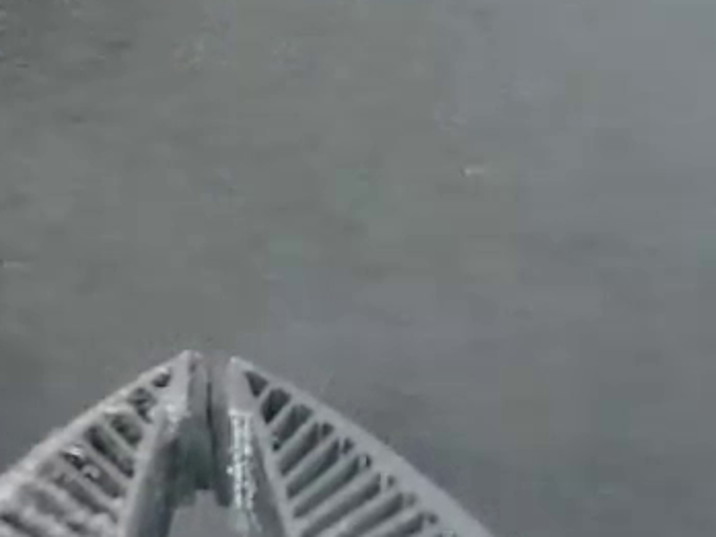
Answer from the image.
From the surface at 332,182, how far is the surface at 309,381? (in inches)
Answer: 2 inches
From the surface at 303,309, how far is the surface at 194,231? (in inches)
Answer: 1 inch
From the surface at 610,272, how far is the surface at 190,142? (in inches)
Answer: 4 inches
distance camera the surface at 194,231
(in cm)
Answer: 20 centimetres
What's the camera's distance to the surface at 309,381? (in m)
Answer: 0.19 metres
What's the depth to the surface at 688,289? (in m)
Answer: 0.23 metres
